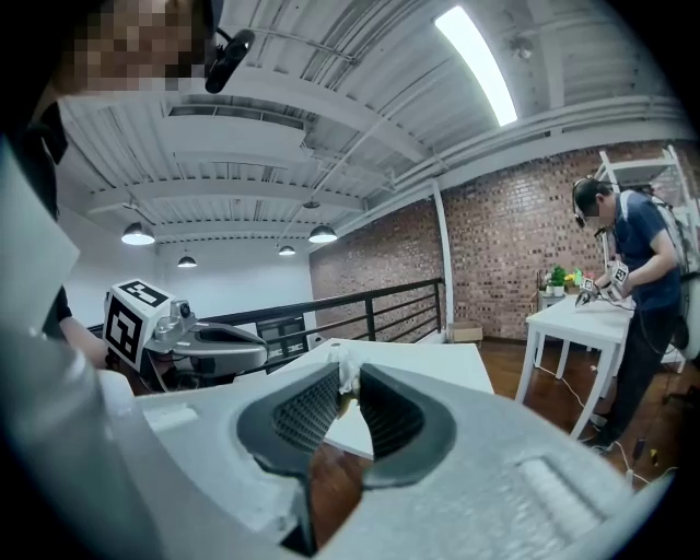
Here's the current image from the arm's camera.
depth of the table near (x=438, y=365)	0.55 m
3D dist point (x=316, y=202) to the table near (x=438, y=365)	2.79 m
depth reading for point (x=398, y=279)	3.31 m
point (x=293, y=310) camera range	1.16 m
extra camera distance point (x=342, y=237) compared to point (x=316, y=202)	2.18 m
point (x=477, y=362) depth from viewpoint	0.50 m
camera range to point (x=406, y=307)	3.22 m
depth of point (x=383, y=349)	0.78 m
